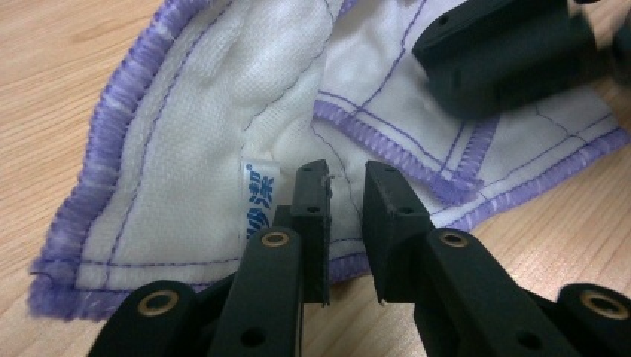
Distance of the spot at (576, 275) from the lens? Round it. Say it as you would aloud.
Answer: ten centimetres
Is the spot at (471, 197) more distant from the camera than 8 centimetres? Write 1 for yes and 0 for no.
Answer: 1
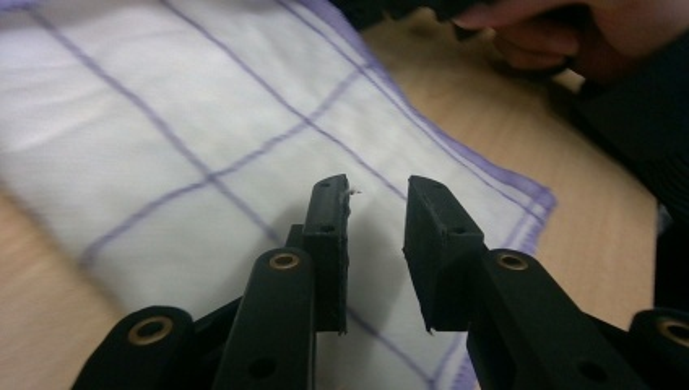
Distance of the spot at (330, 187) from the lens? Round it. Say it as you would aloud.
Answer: ten centimetres
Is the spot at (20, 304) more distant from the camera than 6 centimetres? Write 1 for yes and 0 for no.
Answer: 1
